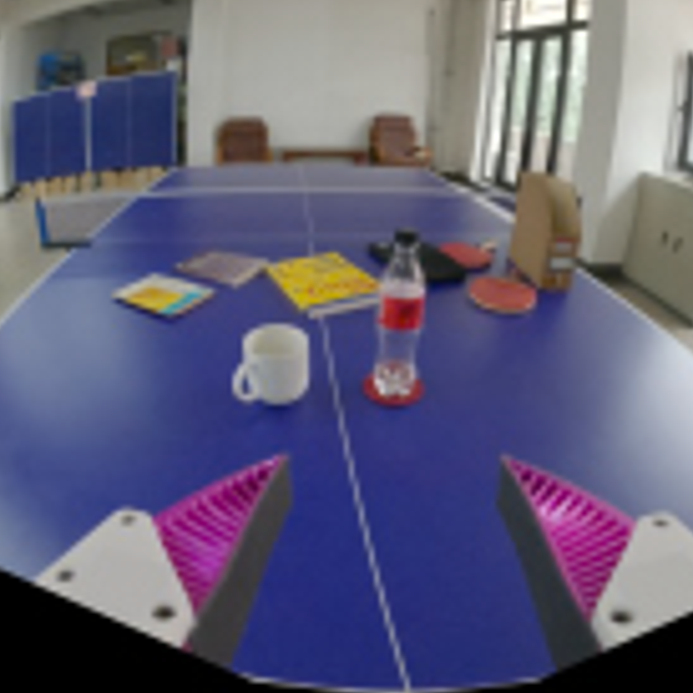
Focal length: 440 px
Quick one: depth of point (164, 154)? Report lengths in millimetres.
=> The camera is 5506 mm from point (164, 154).
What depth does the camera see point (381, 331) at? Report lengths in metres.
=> I'd estimate 0.594 m.
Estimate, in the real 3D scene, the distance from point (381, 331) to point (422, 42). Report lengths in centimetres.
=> roughly 662.0 cm
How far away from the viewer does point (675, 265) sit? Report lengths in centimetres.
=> I'd estimate 252.0 cm.
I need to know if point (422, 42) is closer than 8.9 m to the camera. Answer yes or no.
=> Yes.
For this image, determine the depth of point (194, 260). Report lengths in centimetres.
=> 107.1 cm or so.
